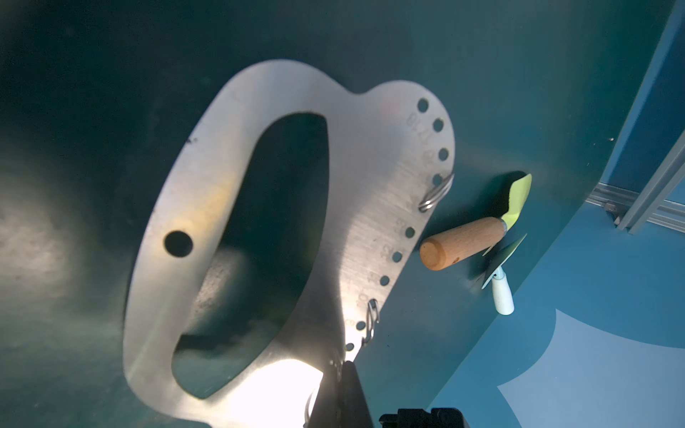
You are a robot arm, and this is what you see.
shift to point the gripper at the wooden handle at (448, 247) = right: 0.077 meters and up: 0.009 meters
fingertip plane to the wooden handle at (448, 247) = 0.079 meters
